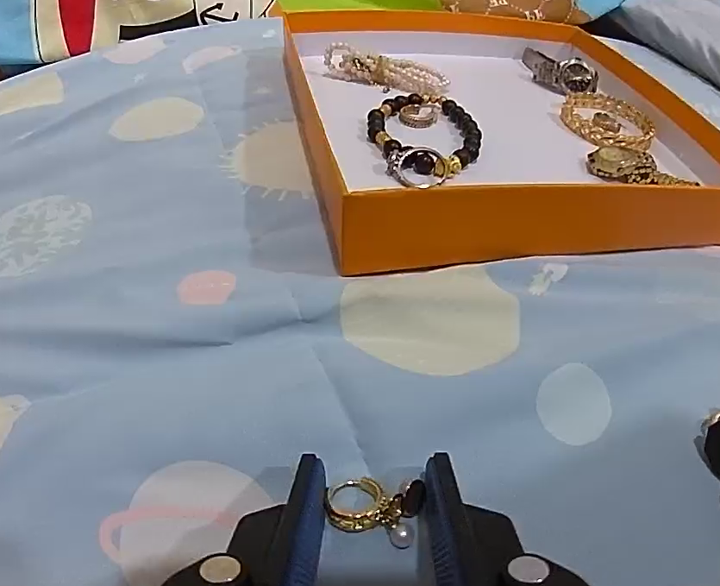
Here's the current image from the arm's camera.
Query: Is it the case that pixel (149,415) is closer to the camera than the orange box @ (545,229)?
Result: yes
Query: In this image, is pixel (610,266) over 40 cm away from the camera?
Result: no
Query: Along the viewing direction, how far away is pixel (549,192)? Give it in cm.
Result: roughly 16.1 cm
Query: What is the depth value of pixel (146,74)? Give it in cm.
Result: roughly 28.4 cm
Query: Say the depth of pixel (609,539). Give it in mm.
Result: roughly 113 mm
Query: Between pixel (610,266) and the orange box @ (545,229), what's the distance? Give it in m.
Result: roughly 0.033 m
